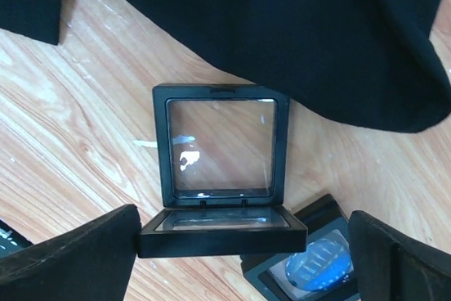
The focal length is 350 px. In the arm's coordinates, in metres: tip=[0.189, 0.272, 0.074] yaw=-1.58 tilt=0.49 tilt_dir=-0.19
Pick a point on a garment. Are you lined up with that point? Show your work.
Garment: pixel (321, 38)
Spot straight below the gripper: (242, 213)
Error right in the picture: about 0.036 m
Error up in the picture: about 0.068 m
Picture right, in the arm's axes = (cos(yaw), sin(yaw)) = (cos(-1.58), sin(-1.58)) = (-0.009, -1.000)
Picture up, in the arm's axes = (-sin(yaw), cos(yaw)) = (1.000, -0.009)
Move = error right * picture right + error up * picture up = 0.036 * (-0.009, -1.000) + 0.068 * (1.000, -0.009) = (0.068, -0.037) m
Target = tip + move = (0.189, 0.272) + (0.068, -0.037) = (0.257, 0.235) m
Length of the move = sqrt(0.068^2 + (-0.037)^2) = 0.077 m
Lined up (within 0.02 m)? 0.077 >= 0.02, so no
